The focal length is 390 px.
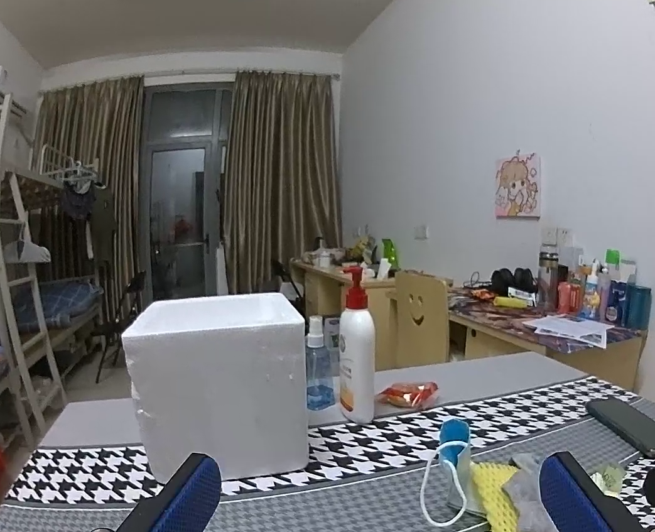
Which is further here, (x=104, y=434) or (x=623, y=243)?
(x=623, y=243)

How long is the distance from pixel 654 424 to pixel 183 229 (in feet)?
13.390

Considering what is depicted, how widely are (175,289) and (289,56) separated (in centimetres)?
280.7

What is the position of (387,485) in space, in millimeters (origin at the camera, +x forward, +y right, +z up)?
(332, 56, -213)

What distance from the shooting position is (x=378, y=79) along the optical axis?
3.165m

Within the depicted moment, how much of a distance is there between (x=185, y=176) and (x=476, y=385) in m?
3.896

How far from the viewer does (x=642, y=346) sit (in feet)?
3.260

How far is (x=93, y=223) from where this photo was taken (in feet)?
9.844

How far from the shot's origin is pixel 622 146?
3.547 ft

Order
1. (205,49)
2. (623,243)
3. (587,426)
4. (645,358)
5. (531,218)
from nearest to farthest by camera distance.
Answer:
(587,426), (645,358), (623,243), (531,218), (205,49)

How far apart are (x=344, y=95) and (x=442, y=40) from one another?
1.891 meters

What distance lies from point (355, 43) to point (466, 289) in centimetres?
327.9

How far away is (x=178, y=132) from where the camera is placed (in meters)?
3.790

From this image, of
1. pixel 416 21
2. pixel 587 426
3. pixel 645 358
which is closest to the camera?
pixel 587 426

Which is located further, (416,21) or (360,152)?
(360,152)

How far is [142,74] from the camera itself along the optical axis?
3.447m

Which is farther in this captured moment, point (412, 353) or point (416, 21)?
point (416, 21)

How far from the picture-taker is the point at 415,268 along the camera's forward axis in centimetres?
260.6

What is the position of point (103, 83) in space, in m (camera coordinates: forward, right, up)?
(3.297, -2.397, 2.044)

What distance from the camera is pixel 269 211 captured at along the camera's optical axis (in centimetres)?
393.7

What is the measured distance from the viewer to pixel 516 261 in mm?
1664

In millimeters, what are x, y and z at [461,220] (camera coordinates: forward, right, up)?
(2094, 747, 278)

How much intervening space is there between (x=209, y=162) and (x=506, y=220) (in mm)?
3165
